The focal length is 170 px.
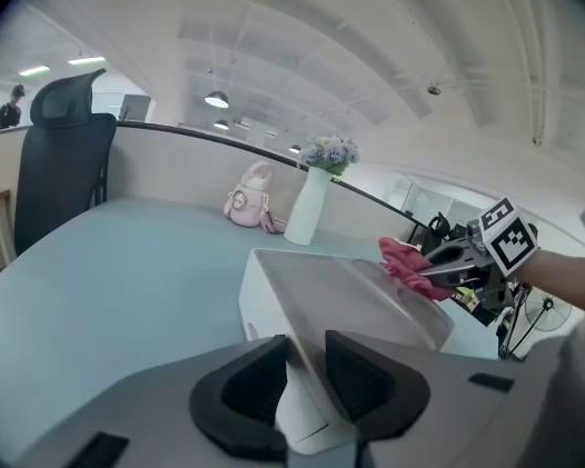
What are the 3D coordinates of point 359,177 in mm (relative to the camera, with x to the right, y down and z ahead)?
(1988, -1723, 4690)

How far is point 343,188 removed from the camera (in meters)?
0.764

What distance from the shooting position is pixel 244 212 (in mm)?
498

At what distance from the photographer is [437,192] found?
3.609m

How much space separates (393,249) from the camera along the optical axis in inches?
10.79

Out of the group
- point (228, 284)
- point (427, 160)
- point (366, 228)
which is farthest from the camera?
point (427, 160)

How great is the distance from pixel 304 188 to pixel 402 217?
86.8 cm

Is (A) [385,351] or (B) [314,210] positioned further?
(B) [314,210]

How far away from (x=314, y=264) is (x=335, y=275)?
0.029m

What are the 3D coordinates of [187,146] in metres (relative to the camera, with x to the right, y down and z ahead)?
(-0.351, -0.297, 0.485)

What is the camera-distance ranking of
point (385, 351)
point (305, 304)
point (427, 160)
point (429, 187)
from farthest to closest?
point (429, 187) > point (427, 160) > point (305, 304) > point (385, 351)

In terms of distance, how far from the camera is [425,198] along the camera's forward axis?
3888mm

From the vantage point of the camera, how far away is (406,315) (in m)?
0.144

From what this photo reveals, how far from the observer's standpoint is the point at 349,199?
80.2cm

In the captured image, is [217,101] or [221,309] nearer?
[221,309]

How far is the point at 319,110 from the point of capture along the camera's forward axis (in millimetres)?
4066

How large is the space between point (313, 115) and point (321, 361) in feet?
18.094

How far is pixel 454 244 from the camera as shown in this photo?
0.218m

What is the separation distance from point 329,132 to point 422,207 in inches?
139.87

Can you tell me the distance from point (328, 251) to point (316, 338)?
1.471 feet

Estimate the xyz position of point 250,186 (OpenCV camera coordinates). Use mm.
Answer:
(-122, -141, 480)

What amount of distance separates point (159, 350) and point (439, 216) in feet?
5.304

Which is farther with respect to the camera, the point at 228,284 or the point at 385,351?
the point at 228,284
